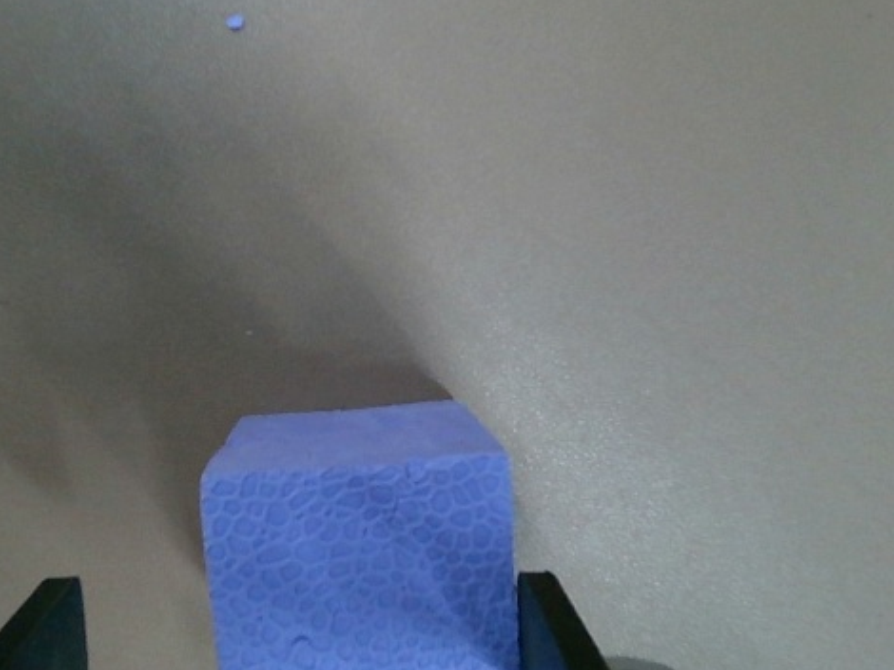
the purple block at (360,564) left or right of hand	Right.
